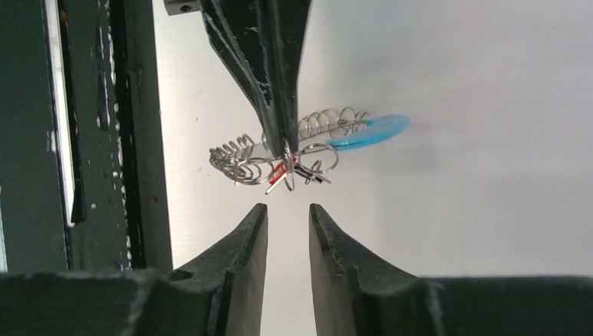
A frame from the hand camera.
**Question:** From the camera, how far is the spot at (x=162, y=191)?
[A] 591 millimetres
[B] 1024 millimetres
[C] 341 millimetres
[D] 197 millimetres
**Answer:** [C] 341 millimetres

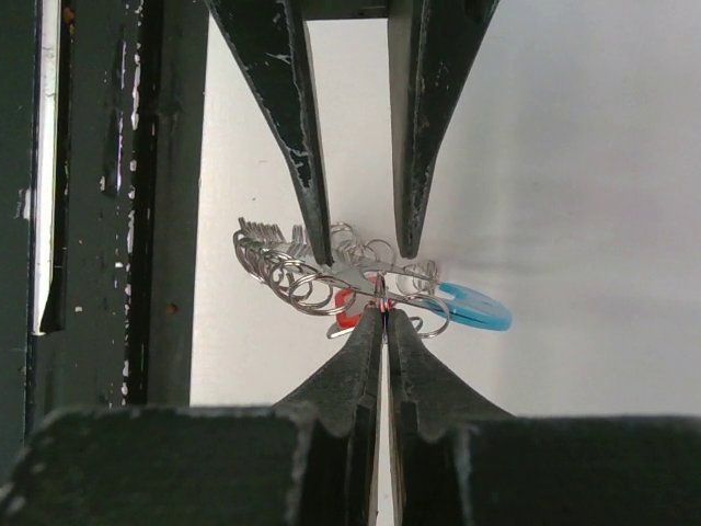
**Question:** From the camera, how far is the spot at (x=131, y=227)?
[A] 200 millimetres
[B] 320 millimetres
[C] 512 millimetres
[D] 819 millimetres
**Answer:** [B] 320 millimetres

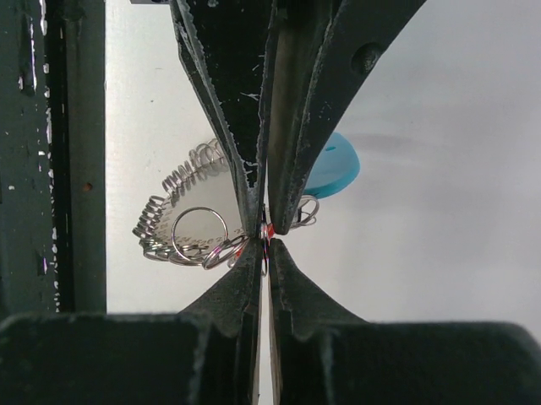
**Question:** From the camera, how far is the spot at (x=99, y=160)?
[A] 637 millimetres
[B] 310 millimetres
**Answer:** [B] 310 millimetres

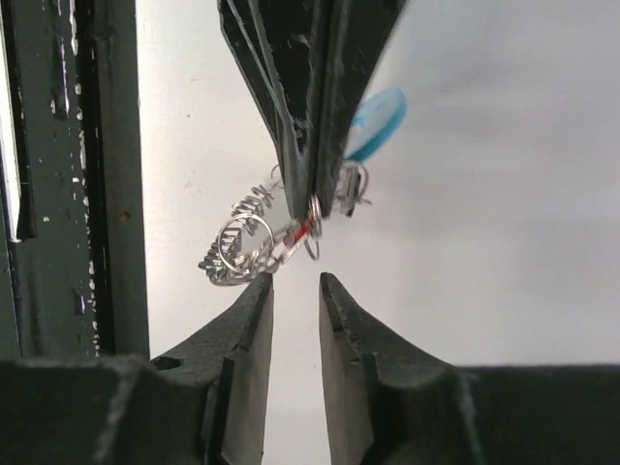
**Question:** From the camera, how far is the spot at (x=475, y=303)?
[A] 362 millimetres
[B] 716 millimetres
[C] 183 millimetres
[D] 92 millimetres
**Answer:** [A] 362 millimetres

